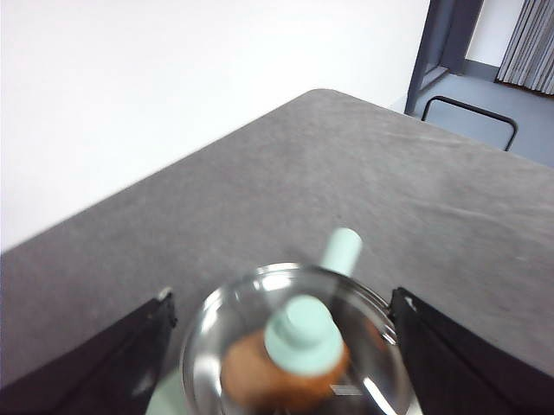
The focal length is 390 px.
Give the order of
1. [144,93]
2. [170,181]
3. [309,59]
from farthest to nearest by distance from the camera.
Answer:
[309,59], [170,181], [144,93]

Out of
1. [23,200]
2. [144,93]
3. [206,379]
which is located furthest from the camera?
[144,93]

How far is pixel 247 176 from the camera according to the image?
0.654m

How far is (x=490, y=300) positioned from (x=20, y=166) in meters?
0.596

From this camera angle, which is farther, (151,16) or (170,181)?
(170,181)

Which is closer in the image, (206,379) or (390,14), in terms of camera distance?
(206,379)

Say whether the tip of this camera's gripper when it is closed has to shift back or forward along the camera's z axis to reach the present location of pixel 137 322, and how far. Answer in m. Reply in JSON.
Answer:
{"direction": "back", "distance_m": 0.024}

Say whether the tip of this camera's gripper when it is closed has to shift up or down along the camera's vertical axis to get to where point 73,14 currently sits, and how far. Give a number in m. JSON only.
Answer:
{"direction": "up", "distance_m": 0.247}

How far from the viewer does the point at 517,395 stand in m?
0.069

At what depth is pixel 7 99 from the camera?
42.8 cm

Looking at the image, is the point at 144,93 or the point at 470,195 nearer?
the point at 144,93

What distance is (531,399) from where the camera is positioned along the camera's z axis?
0.067 m

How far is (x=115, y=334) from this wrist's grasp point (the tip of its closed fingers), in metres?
0.050

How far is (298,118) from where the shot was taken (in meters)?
0.819

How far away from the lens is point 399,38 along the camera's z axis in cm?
121.7

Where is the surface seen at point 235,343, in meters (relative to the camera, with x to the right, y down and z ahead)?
(-0.034, 0.097, 0.280)

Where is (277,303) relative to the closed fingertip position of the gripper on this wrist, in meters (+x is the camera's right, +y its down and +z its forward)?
(-0.006, 0.042, 0.173)

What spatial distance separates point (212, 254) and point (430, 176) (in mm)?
403

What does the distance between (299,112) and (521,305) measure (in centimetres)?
54.1

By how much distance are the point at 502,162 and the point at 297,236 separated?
441 mm

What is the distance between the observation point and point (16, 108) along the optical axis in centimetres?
44.0

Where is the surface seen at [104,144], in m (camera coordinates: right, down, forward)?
(-0.250, -0.088, 0.552)

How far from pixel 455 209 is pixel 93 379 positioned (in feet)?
2.052

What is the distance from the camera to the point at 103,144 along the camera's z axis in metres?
0.552

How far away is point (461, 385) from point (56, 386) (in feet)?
0.263

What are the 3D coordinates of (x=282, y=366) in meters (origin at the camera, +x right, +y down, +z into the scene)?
(-0.001, 0.098, 0.243)

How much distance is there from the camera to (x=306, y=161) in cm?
70.1
